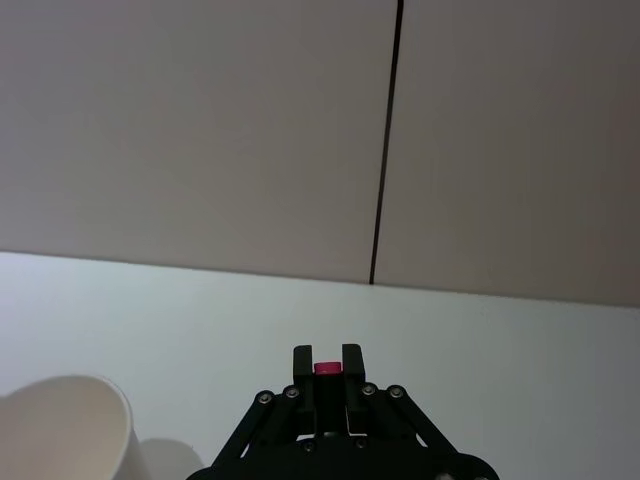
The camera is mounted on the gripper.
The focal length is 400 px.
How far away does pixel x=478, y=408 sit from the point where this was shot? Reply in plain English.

In this image, the depth of pixel x=478, y=408 is roughly 30.3 centimetres.

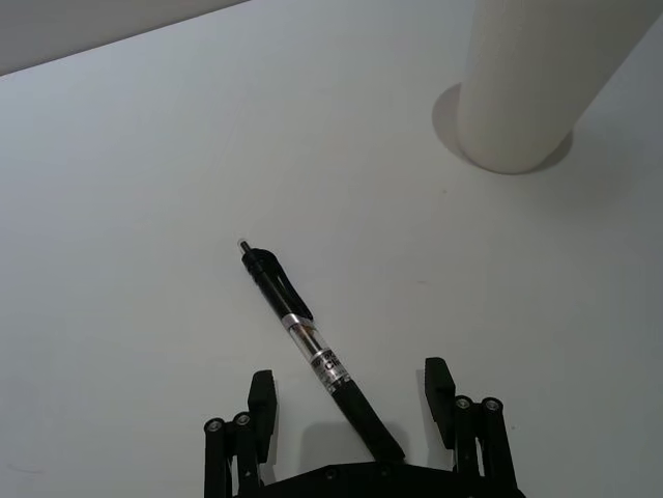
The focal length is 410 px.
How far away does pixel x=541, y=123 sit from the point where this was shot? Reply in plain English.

In this image, the depth of pixel x=541, y=123 is roughly 21.7 centimetres.

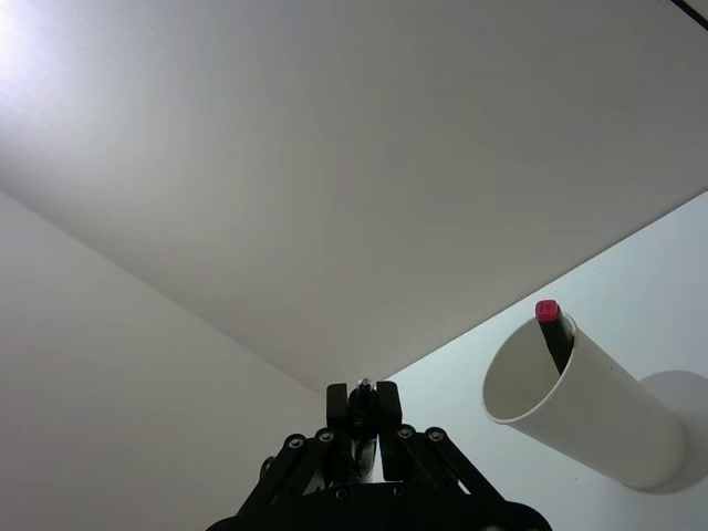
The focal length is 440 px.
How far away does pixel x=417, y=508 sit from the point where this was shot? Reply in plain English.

In this image, the depth of pixel x=417, y=508 is roughly 10.6 centimetres.

